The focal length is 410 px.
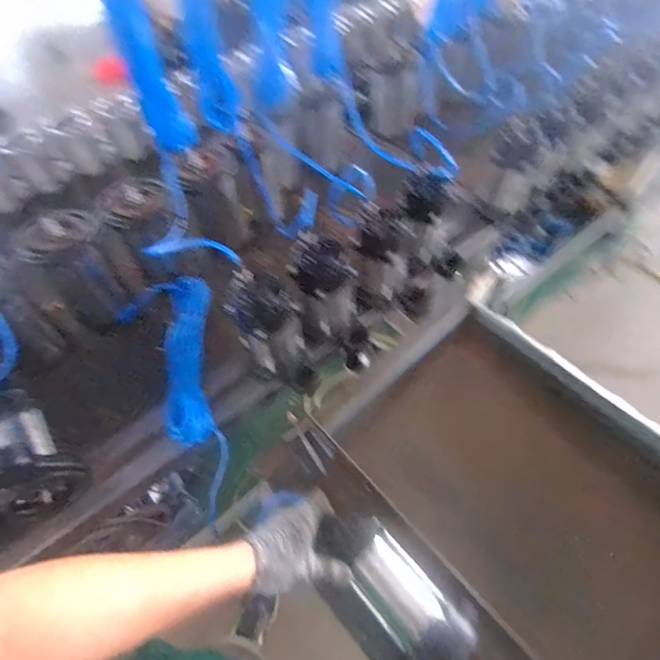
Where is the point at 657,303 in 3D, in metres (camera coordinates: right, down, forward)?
(1.316, -0.105, 1.652)

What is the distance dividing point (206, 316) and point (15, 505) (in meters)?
0.419

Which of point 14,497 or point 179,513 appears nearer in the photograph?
point 14,497

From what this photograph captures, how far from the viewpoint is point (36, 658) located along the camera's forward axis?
32.4 centimetres

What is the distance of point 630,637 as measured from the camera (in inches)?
26.43

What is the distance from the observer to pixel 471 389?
94.7cm

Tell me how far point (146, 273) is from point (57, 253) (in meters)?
0.171

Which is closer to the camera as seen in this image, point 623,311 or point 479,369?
point 479,369

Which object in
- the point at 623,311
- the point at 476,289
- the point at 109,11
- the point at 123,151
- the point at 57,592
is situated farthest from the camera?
the point at 623,311

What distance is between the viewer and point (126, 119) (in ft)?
3.753

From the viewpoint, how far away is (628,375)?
1.736 m

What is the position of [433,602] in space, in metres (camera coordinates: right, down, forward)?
(0.123, 0.325, 0.491)

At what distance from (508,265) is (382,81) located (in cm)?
86.4

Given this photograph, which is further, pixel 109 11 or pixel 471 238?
pixel 471 238

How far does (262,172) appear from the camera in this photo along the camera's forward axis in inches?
38.14

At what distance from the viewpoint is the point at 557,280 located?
178.8 cm

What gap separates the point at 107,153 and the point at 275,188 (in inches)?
21.34

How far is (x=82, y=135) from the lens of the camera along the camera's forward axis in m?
1.105

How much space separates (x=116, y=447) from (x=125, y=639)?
0.376 meters

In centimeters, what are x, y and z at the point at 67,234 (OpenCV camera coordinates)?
(-46.8, -17.0, 73.4)

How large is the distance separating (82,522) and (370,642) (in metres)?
0.469

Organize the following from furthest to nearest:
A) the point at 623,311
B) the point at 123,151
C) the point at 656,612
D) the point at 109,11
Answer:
the point at 623,311, the point at 123,151, the point at 656,612, the point at 109,11

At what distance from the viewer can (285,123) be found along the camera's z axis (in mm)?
1006
